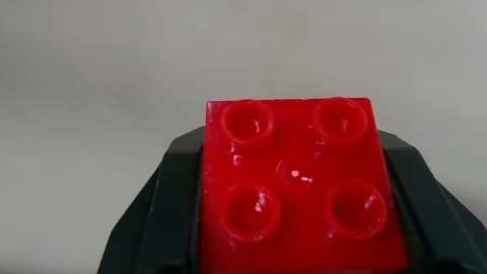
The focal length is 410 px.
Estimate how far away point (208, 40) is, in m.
0.123
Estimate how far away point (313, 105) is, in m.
0.073
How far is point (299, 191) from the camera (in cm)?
6.6
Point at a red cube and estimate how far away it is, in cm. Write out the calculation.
Pixel: (301, 233)
Opposite edges: (202, 206), (392, 202)
Size in pixels = √((392 − 202)² + (206 − 202)²) = 190 px
True size ≈ 3.1 cm
Distance = focal length × true size ÷ size in pixels = 410 × 3.1 ÷ 190 = 6.7 cm
